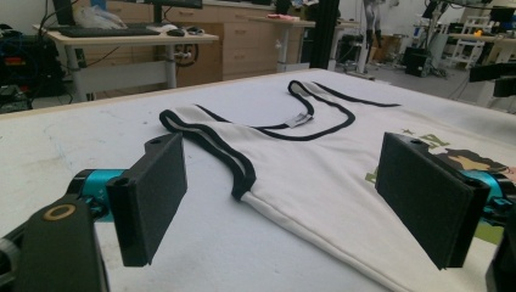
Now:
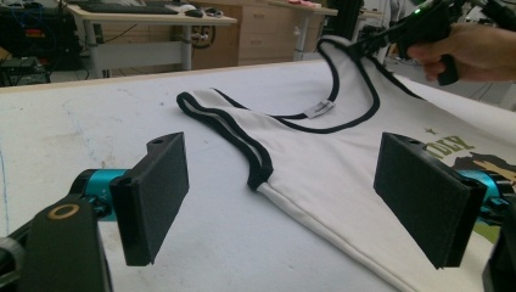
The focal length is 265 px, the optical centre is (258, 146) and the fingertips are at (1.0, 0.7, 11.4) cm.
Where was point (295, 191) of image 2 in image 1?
[278, 198]
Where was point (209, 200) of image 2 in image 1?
[194, 212]
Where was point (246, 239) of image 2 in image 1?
[231, 247]
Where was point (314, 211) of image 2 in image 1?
[297, 215]
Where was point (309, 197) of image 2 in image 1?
[292, 203]
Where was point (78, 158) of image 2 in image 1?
[61, 182]
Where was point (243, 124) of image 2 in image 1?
[226, 137]
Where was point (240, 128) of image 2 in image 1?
[223, 141]
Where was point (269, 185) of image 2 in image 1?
[252, 194]
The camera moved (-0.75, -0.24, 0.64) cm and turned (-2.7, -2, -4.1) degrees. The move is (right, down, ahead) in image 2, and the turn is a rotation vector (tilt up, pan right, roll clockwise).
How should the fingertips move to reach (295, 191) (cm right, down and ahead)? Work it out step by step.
In image 1: (278, 198)
Lens distortion: small
Without the rotation = (278, 198) rotated by (2.7, 2, 4.1) degrees = (284, 187)
Parallax in x = 284 - 295 = -11 px
Pixels from centre = 284 - 258 = 26 px
Depth = (focal length * move right - pixels from centre * move ahead) / parallax = (265 * (-0.75) - 26 * 0.64) / (-11) = (-198.75 - 16.64) / (-11) = -215.39 / (-11) = 19.6 cm
Right of the camera = (x - centre x) * depth / focal length = (295 - 258) * 19.6 / 265 = 2.7 cm
Down from the camera = (y - centre y) * depth / focal length = (191 - 146) * 19.6 / 265 = 3.3 cm
Offset = (right, down, depth) - fingertips = (2.7, 3.3, 19.6) - (1.0, 0.7, 11.4) = (1.7, 2.6, 8.2) cm
Between the fingers? no
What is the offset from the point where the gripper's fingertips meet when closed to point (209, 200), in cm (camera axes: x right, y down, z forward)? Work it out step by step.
In image 1: (194, 212)
Lens distortion: small
Without the rotation = (194, 212) rotated by (2.7, 2, 4.1) degrees = (200, 194)
Parallax in x = 200 - 209 = -9 px, too small to triangulate
Depth by eye ~ 18.4 cm
Right of the camera = (x - centre x) * depth / focal length = (209 - 258) * 18.4 / 265 = -3.4 cm
Down from the camera = (y - centre y) * depth / focal length = (200 - 146) * 18.4 / 265 = 3.7 cm
Offset = (right, down, depth) - fingertips = (-3.4, 3.7, 18.4) - (1.0, 0.7, 11.4) = (-4.4, 3.0, 7.0) cm
Between the fingers? no
